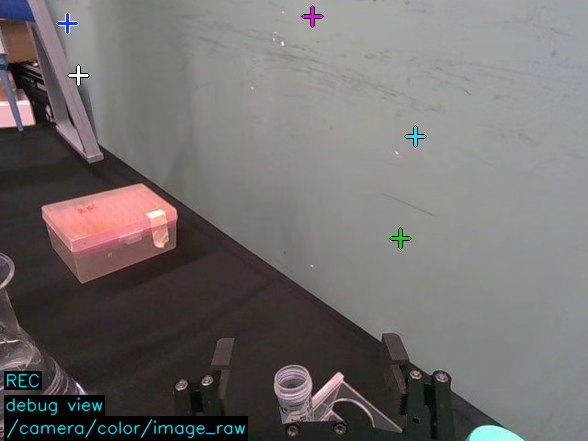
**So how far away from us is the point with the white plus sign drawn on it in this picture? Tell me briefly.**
Its depth is about 142.0 cm.

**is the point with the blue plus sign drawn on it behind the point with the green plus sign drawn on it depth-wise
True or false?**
true

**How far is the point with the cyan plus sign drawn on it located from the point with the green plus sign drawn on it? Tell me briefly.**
Approximately 19.9 cm.

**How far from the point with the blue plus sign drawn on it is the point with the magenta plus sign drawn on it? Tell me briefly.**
Looks like 114.3 cm.

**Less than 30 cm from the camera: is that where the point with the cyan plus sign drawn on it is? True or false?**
false

